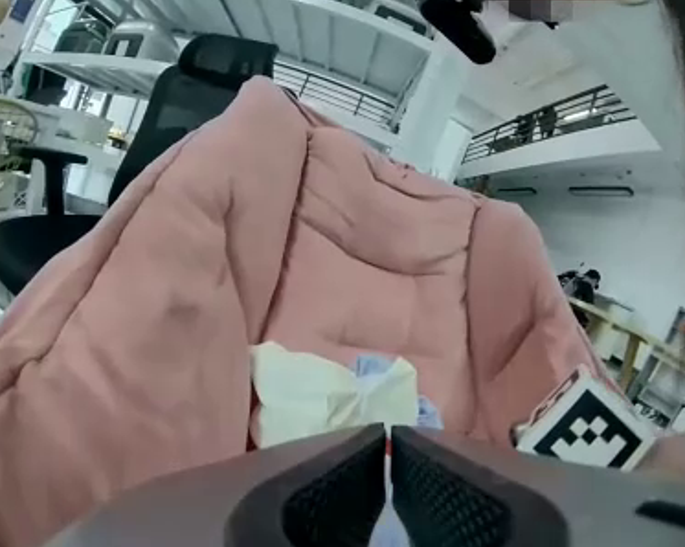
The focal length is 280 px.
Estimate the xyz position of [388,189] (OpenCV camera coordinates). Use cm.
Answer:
(7.6, -14.4, 45.8)

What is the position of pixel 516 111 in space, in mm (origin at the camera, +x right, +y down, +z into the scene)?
(4227, -4202, 5579)

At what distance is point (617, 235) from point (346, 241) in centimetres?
480.7

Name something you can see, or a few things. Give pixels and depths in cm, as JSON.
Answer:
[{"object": "black office chair", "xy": [193, 68], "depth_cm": 77.8}]

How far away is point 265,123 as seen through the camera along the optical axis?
0.356 meters

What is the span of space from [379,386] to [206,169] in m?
0.282

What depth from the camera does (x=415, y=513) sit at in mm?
73

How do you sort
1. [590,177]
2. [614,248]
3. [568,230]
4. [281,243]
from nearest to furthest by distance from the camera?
[281,243] < [614,248] < [590,177] < [568,230]

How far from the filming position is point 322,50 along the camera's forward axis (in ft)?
3.938

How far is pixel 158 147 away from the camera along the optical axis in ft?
2.575

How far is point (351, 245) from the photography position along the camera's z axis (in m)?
0.443

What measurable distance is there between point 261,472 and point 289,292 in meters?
0.308

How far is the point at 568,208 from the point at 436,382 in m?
5.532

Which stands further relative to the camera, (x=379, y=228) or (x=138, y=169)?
(x=138, y=169)

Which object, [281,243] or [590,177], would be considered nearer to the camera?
[281,243]

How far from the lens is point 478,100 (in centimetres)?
591.6

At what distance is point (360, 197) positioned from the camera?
43.9 cm

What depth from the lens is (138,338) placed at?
13.7cm
